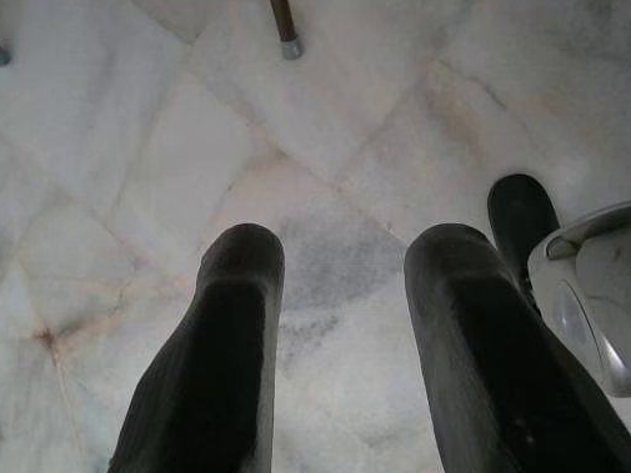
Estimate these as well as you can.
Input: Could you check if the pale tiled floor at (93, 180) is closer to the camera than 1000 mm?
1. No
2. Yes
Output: 2.
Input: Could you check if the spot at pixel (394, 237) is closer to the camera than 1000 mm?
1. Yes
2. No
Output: 1.
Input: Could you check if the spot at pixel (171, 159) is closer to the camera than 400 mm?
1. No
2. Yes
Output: 1.
